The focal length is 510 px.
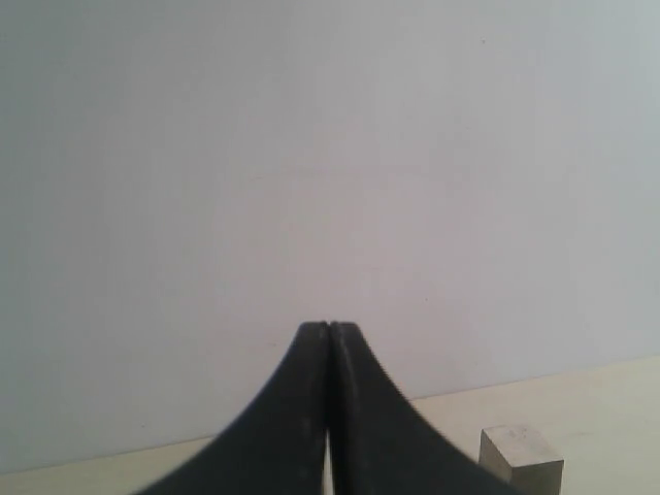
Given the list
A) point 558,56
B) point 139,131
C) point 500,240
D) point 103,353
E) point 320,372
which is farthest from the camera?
point 500,240

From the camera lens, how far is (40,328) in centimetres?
60.2

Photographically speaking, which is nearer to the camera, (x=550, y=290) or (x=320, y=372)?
(x=320, y=372)

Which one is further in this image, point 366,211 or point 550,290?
point 550,290

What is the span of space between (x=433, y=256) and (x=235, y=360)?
311mm

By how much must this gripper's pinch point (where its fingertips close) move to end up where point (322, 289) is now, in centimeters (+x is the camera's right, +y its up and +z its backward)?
(-1.0, -5.7, -57.2)

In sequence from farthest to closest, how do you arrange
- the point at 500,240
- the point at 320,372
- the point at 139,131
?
the point at 500,240
the point at 139,131
the point at 320,372

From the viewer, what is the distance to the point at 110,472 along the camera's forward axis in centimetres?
64.2

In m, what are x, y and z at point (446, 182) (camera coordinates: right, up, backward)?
(0.162, 0.058, -0.697)

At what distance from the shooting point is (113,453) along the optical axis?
2.209 feet

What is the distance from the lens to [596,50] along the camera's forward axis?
70.1 cm

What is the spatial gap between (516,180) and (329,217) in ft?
0.912

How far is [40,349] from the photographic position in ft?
1.999

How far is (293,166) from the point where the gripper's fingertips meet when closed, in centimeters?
52.4

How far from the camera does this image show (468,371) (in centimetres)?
79.7

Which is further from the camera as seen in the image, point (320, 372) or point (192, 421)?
point (192, 421)

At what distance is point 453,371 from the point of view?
789 millimetres

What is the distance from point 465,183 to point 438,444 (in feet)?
2.182

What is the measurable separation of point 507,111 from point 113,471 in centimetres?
69.2

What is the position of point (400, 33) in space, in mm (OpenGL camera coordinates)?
(88, 233, -621)

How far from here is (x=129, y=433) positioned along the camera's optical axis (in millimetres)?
673

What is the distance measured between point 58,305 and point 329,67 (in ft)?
1.396

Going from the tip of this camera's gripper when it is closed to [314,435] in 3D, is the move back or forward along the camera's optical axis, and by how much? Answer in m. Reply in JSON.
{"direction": "back", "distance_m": 0.047}

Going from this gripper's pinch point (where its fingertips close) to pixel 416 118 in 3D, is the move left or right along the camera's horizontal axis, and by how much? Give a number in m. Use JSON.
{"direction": "right", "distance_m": 0.112}

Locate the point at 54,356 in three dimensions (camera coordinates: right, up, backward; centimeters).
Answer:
(-32.9, -15.8, -61.6)

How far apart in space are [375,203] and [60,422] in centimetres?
48.6

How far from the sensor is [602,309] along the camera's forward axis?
849mm
